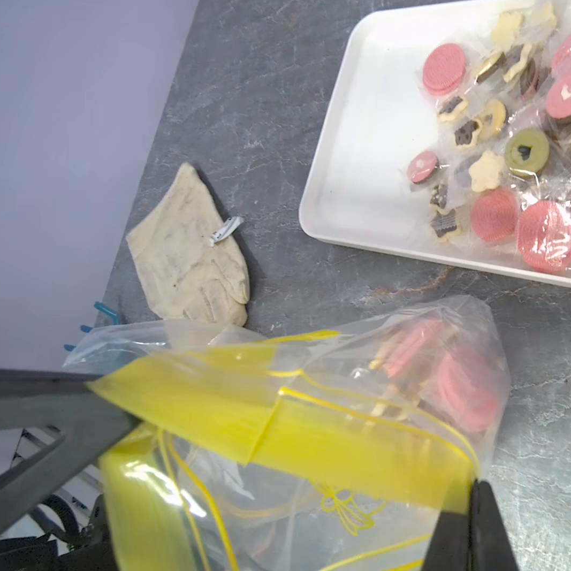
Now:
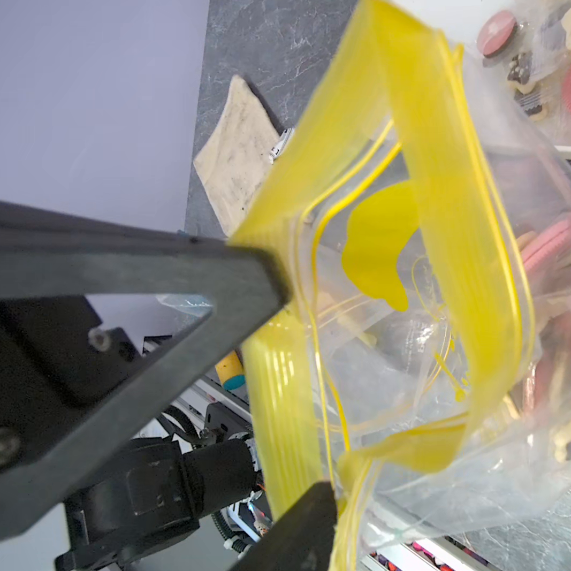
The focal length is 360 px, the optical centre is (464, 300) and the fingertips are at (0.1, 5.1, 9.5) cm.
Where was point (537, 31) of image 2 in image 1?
[452, 172]
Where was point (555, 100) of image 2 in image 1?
[466, 223]
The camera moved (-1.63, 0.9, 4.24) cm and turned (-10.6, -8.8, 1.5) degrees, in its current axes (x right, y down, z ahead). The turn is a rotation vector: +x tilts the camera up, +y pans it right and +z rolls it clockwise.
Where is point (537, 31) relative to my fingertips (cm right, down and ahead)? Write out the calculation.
Match in image 1: (452, 172)
Lens distortion: small, but non-square pixels can throw off triangulation
Depth ~ 23.9 cm
Right of the camera ~ 4.8 cm
Down from the camera ~ -16.7 cm
Offset = (right, down, depth) - fingertips = (4.8, -16.7, 23.9) - (0.1, 5.1, 9.5) = (4.7, -21.8, 14.4) cm
Would closing now pinch that exact spot? no
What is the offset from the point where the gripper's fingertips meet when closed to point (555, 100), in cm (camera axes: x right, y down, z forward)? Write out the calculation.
Match in image 1: (466, 223)
Lens distortion: small, but non-square pixels can throw off triangulation
Depth ~ 23.7 cm
Right of the camera ~ 5.9 cm
Down from the camera ~ -12.3 cm
Offset = (right, down, depth) - fingertips = (5.9, -12.3, 23.7) - (0.1, 5.1, 9.5) = (5.8, -17.4, 14.2) cm
Would closing now pinch that exact spot? no
